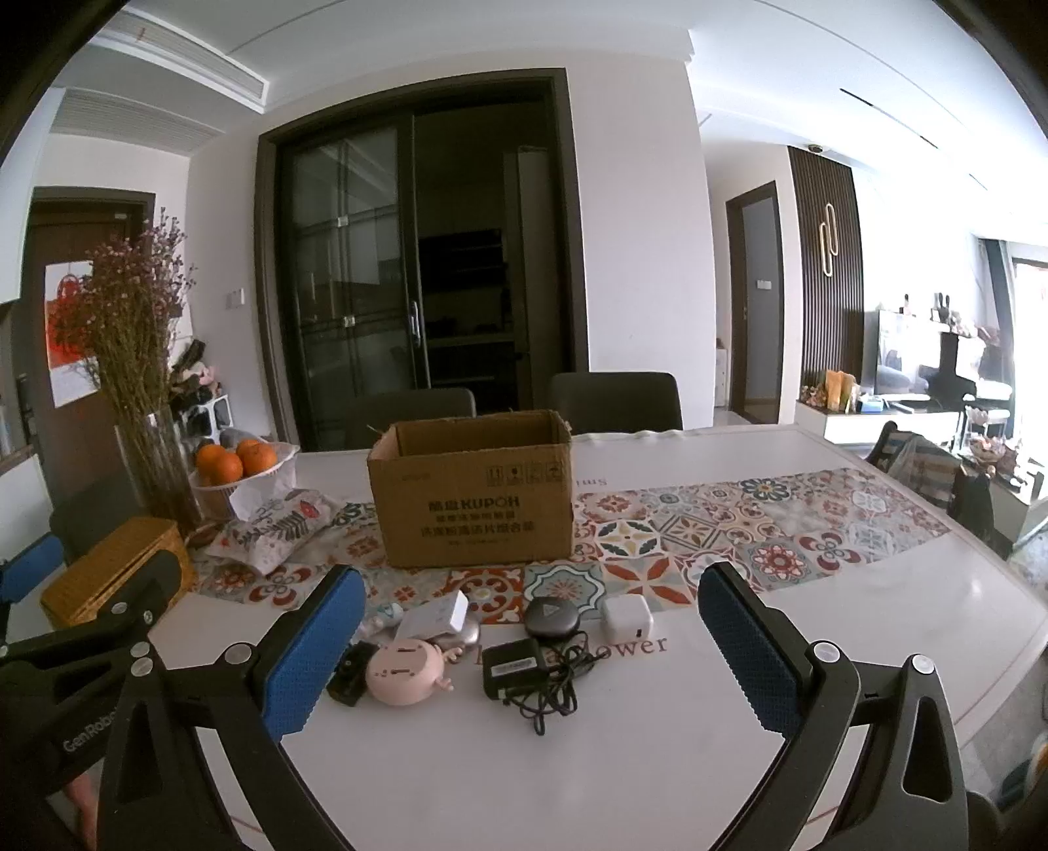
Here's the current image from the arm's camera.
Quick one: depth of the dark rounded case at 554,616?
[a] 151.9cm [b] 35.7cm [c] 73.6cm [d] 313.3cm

b

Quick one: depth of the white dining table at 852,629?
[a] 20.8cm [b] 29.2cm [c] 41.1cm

b

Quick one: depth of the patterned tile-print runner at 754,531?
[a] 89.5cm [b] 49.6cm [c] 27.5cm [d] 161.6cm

b

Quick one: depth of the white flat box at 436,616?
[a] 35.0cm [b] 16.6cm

a

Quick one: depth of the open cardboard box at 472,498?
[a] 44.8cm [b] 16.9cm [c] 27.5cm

a

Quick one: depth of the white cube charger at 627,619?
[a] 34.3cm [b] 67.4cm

a

